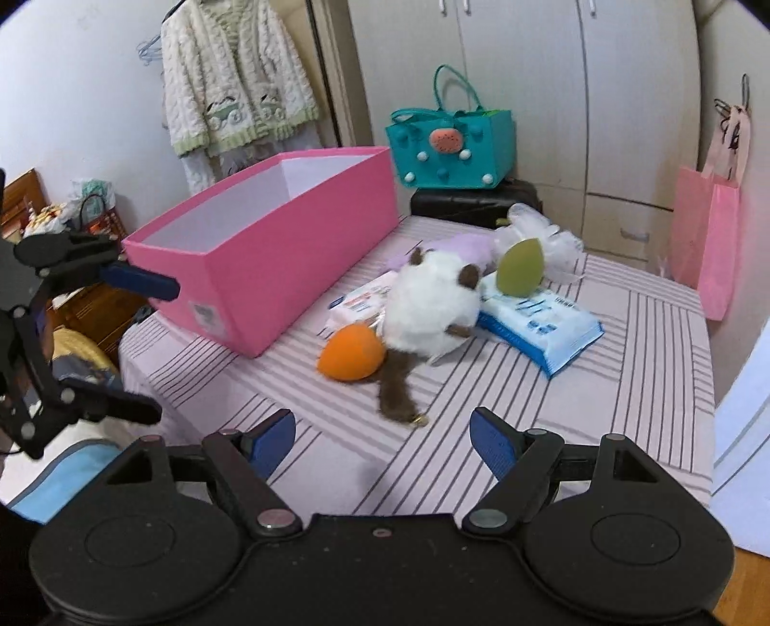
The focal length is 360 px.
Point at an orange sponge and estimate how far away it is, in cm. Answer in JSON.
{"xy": [354, 353], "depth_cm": 25.6}
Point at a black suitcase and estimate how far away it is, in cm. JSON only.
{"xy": [477, 207], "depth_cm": 87.7}
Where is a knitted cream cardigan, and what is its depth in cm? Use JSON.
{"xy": [228, 98], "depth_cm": 92.1}
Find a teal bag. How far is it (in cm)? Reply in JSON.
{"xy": [439, 149], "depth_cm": 81.8}
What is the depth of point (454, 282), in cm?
24.4
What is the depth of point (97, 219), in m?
1.100
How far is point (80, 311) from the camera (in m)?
0.981
